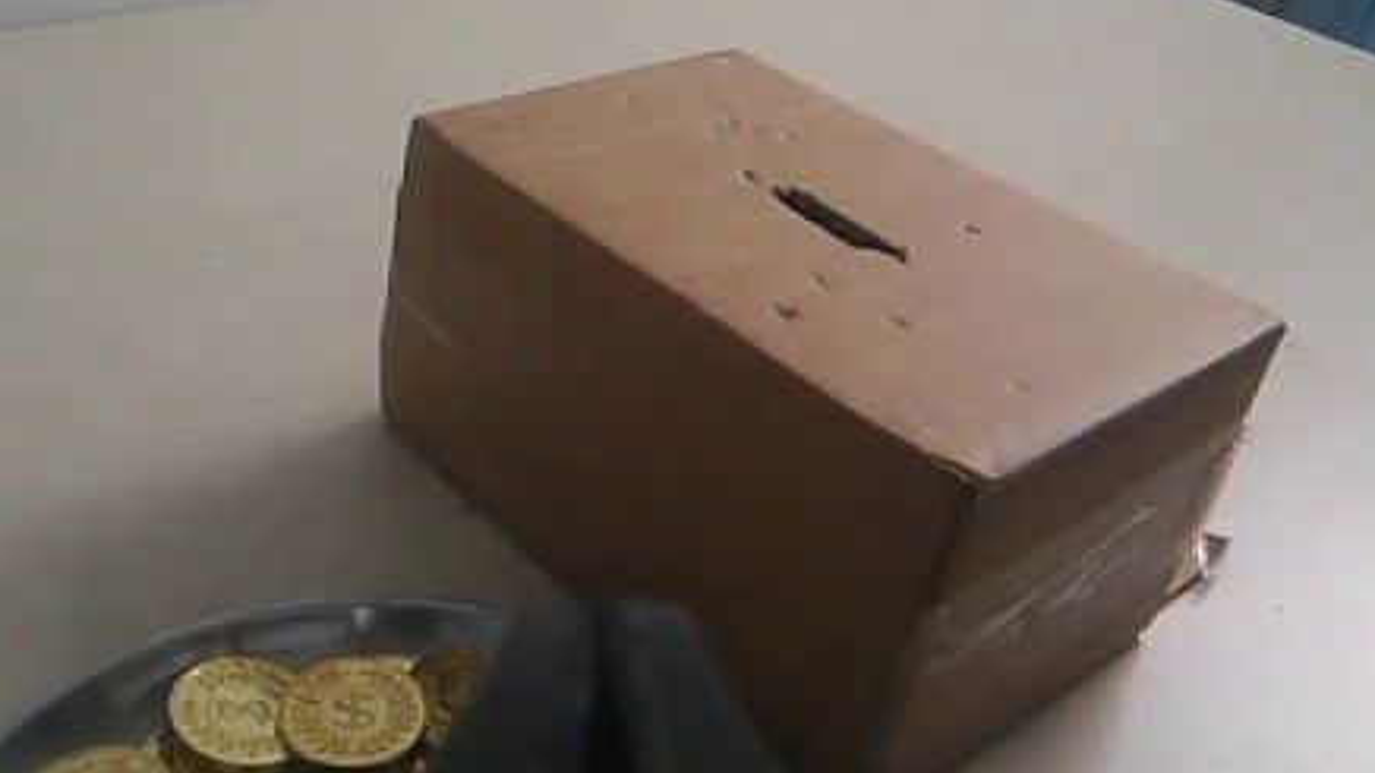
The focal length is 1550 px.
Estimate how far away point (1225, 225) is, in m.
0.677
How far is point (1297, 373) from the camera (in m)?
0.574
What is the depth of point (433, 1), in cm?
80.4
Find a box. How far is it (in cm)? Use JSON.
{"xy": [761, 364], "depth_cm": 33.9}
